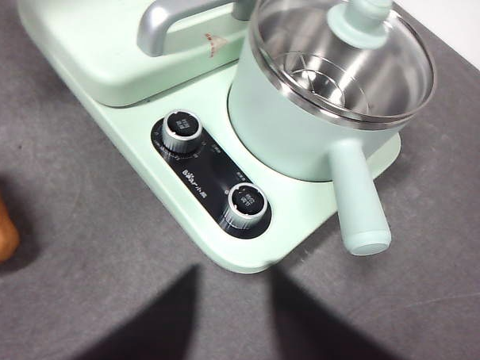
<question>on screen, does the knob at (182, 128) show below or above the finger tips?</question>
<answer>In the photo, the knob at (182, 128) is above the finger tips.</answer>
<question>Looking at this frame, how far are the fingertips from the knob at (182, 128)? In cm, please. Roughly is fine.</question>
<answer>Looks like 20 centimetres.</answer>
